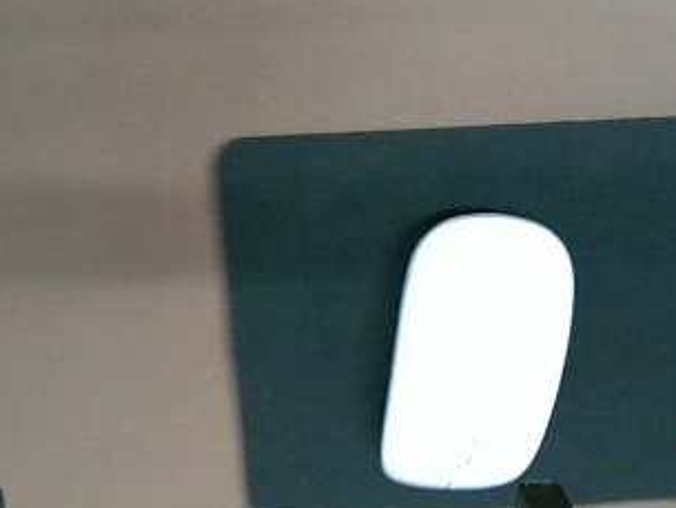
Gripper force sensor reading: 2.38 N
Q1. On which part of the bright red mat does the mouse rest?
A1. The mat is not bright red; it is a dark bluish green.

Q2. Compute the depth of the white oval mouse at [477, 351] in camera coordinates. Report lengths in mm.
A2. 298

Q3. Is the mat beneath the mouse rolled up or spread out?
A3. Spread out flat

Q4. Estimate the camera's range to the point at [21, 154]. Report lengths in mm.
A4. 277

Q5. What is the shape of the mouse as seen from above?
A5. An elongated rounded oval

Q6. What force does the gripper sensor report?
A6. The gripper force sensor reports 2.38 N.

